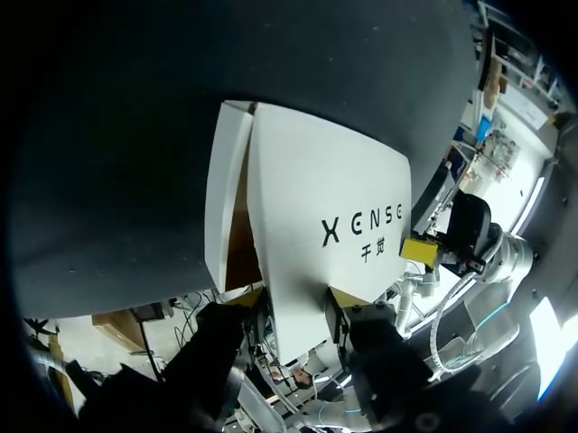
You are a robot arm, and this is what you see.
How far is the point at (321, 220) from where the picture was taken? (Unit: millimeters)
108 mm
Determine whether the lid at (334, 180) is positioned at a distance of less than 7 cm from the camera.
No
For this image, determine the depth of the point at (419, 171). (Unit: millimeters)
383 mm
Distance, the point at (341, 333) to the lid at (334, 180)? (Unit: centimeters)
8.4 cm
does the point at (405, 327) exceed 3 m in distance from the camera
No
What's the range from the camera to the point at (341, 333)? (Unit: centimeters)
7.7 cm
